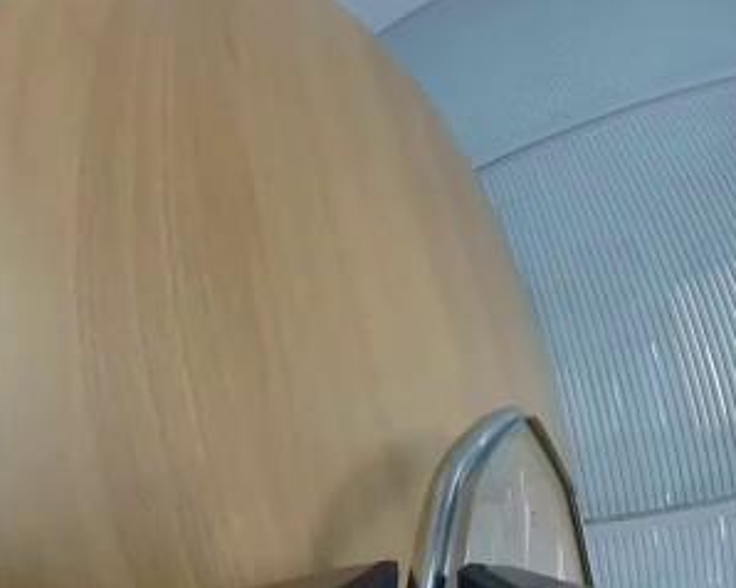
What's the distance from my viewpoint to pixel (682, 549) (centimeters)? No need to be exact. 51 cm
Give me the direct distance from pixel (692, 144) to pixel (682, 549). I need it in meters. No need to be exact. 1.01 m
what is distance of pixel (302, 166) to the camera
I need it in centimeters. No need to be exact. 23 cm
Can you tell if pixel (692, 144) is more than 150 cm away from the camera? no
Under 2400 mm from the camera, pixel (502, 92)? yes
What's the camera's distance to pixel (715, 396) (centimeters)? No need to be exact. 59 cm
